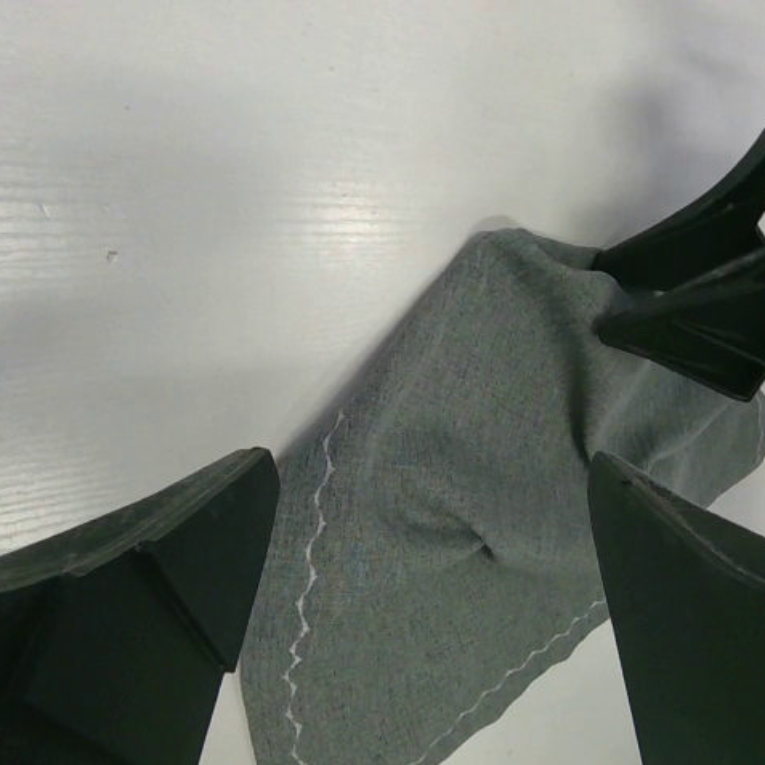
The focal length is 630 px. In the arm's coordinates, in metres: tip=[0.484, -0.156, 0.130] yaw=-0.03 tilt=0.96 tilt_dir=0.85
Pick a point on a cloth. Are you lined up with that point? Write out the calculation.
Cloth: at (430, 578)
Going straight down, the gripper lands at: (226, 384)
Gap right in the image ≈ 0.100 m
Gap up in the image ≈ -0.115 m
Image right, in the arm's axes = (cos(yaw), sin(yaw)) = (cos(-0.03), sin(-0.03)) = (1.000, -0.030)
Image up, in the arm's axes = (-sin(yaw), cos(yaw)) = (0.030, 1.000)
Move = gap right × image right + gap up × image up = 0.100 × (1.000, -0.030) + (-0.115) × (0.030, 1.000) = (0.097, -0.118) m
New position = tip + move = (0.484, -0.156) + (0.097, -0.118) = (0.581, -0.274) m
Distance to move = √(0.097² + (-0.118)²) = 0.153 m
Lined up (within 0.02 m)? 0.153 ≥ 0.02, so no
